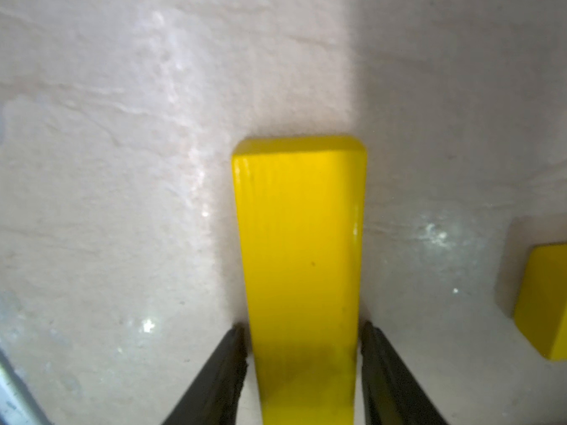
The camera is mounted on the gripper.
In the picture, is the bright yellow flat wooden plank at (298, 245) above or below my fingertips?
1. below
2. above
2

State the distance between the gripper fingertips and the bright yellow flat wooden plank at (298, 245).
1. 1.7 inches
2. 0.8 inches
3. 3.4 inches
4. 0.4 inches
1

